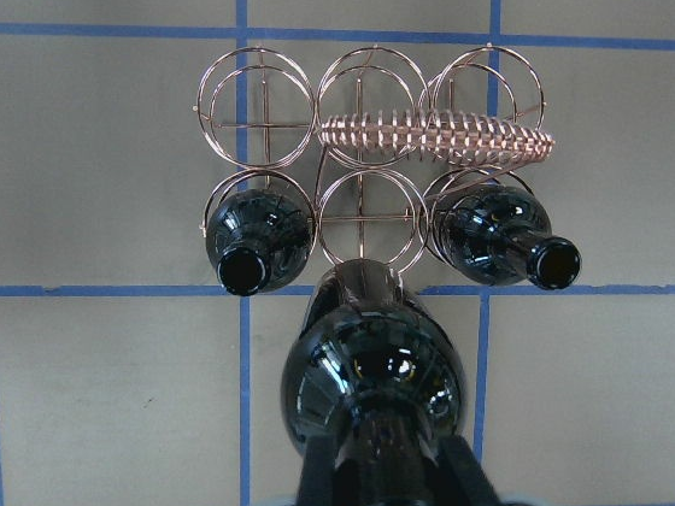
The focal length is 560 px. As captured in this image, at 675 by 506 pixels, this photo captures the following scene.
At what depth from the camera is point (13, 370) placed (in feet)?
1.77

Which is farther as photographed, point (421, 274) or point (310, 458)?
point (421, 274)

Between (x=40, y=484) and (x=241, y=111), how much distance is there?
41.9cm

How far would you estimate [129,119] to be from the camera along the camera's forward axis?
1.704ft

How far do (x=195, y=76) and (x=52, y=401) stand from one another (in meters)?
0.34

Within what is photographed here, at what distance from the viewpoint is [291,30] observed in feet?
1.70

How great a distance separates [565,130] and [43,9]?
1.625 feet

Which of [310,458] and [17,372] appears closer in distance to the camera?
[310,458]

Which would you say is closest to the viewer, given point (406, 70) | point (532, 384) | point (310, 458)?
point (310, 458)

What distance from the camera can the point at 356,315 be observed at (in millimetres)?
214

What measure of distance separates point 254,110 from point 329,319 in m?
0.35

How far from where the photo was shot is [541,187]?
0.54m

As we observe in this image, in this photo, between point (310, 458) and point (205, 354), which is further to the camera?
point (205, 354)

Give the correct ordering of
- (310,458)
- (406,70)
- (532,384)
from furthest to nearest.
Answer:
(532,384) → (406,70) → (310,458)

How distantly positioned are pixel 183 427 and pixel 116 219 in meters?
0.21

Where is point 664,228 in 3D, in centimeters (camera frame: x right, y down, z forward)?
(32.9, -2.5, 55.2)

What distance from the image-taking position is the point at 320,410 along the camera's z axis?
0.637ft

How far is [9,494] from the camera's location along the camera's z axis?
0.56 metres

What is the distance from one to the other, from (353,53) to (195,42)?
0.474ft

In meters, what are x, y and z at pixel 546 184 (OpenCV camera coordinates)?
(0.205, -0.067, 0.542)

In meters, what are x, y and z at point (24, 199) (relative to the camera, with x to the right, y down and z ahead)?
(-0.291, -0.050, 0.523)

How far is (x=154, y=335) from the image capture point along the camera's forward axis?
21.38 inches

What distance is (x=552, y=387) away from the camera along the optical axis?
0.57 metres
